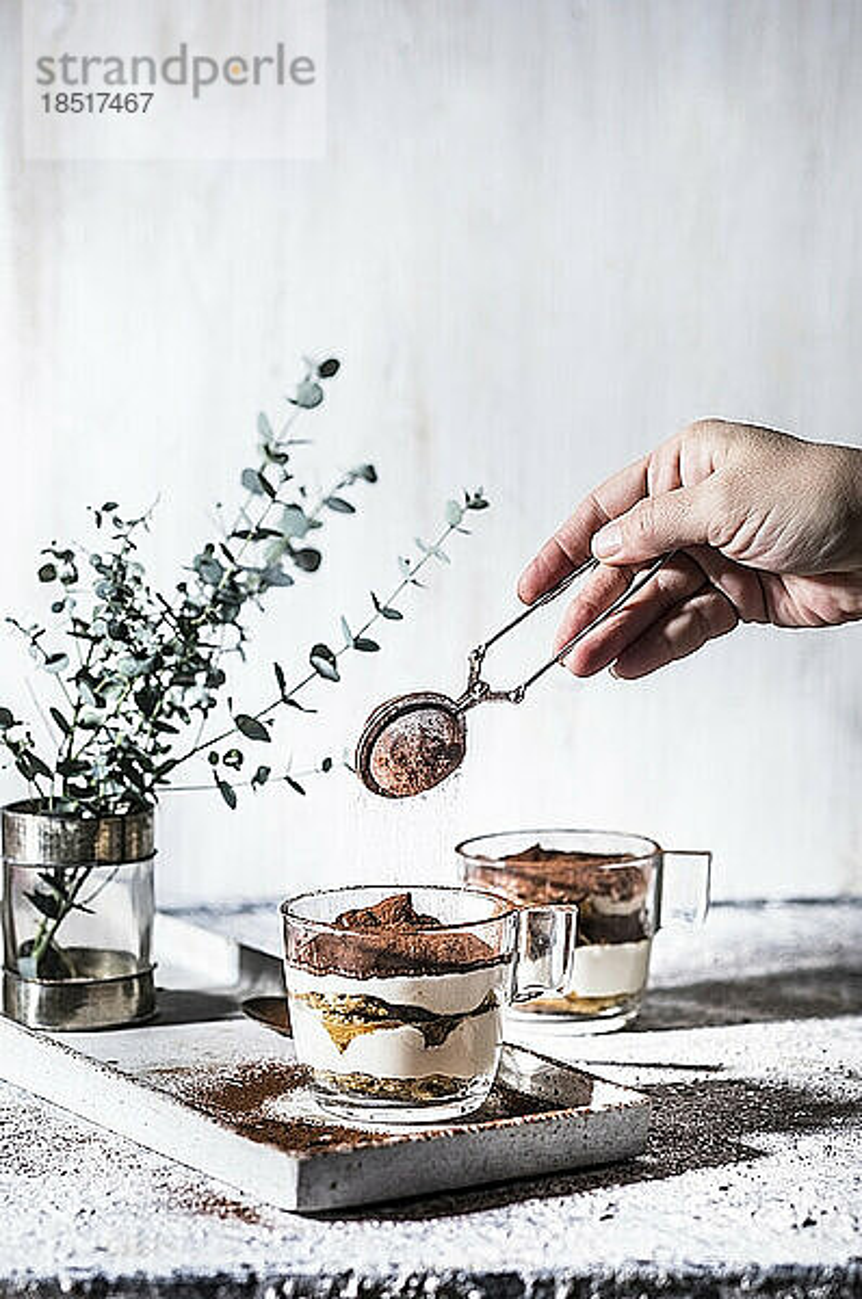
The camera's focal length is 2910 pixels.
Question: How far is the tea strainer from me, looking through this camera, in cm?
Answer: 101.8

Question: What gripper opening do I need for the glass dessert cup at (412,992), in cm?
Answer: 7.6

Question: Say the depth of the eucalyptus branch at (332,657). (in cm)
Answer: 99.9

Question: How much is the distance from the tea strainer at (440,719) to the strainer handle at (518,691), in cm?
Answer: 2.9

